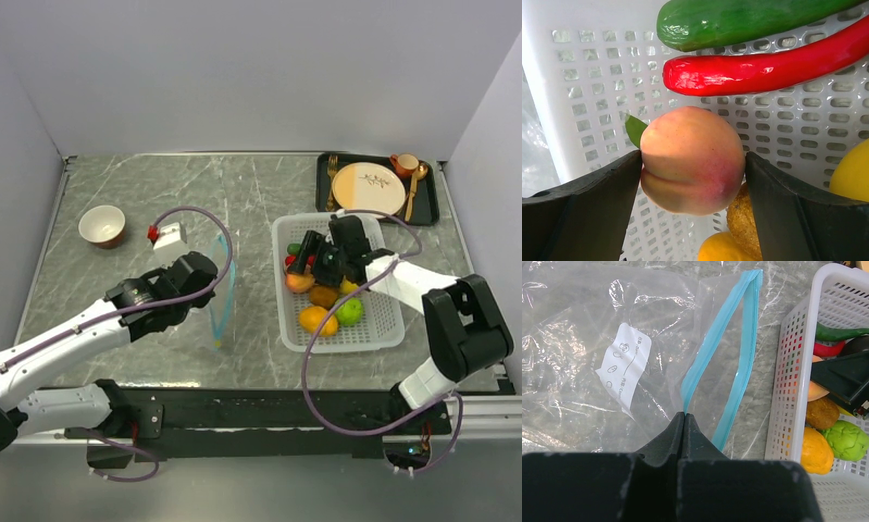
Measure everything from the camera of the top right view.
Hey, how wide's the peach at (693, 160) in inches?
2.5 in
